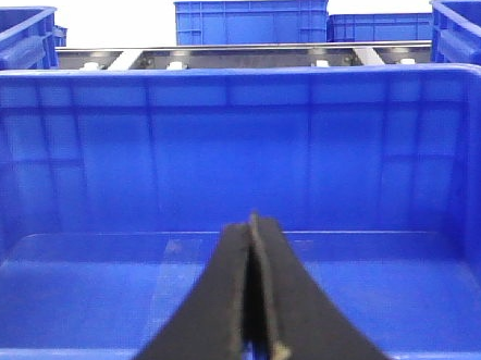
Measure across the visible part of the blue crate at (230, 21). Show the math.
True size ~ 42.2 cm
Opposite edges: (177, 23), (326, 21)
Size in the image = sqrt((326 - 177)**2 + (23 - 21)**2) = 149 px
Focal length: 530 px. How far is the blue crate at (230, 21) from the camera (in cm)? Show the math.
Distance from the camera = focal length * true size / size in the image = 530 * 42.2 / 149 = 150.1 cm
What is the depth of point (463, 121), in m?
0.45
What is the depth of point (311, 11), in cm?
150.6
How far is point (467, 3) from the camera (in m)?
0.76
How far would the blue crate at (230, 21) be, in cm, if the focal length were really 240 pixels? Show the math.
Distance from the camera = focal length * true size / size in the image = 240 * 42.2 / 149 = 68.0 cm
